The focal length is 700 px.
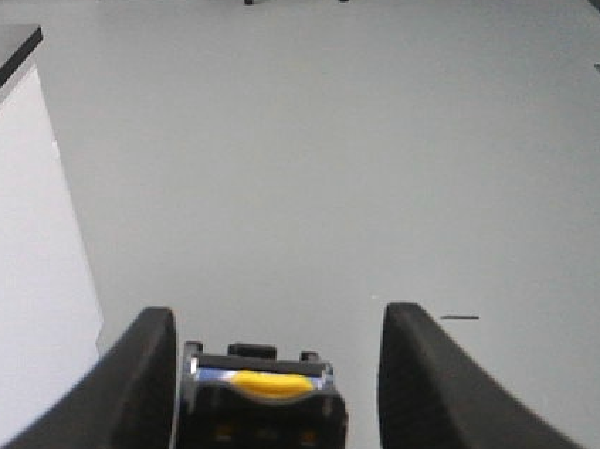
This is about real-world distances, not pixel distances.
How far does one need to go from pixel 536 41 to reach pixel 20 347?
8.194ft

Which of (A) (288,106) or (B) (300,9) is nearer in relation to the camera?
(A) (288,106)

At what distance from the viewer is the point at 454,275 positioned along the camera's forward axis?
69.41 inches

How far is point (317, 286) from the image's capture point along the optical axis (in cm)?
174.9

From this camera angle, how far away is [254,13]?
3440 mm

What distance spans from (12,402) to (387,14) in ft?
8.85

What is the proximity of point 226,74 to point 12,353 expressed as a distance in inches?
75.28

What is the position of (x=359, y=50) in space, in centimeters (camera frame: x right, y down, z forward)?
(25.4, -74.4, 295.9)

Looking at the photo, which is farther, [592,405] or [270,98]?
[270,98]

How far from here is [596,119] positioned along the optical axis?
2375 millimetres

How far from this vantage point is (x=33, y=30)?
46.22 inches

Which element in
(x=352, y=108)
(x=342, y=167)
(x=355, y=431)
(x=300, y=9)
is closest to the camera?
(x=355, y=431)

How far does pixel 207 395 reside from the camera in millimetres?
118

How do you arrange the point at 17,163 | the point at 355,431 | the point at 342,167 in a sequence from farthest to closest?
the point at 342,167 → the point at 355,431 → the point at 17,163

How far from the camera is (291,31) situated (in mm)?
3197

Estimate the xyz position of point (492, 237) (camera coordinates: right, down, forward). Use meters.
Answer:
(0.509, 0.033, 1.880)

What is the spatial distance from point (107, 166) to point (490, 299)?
50.34 inches

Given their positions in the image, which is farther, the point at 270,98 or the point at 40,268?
the point at 270,98

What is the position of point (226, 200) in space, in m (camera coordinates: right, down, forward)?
(-0.220, -0.071, 2.075)

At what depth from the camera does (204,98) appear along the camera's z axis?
2.66m

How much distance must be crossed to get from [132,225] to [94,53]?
1.41 m

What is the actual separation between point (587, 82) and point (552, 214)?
35.35 inches

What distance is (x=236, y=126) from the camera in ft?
8.02
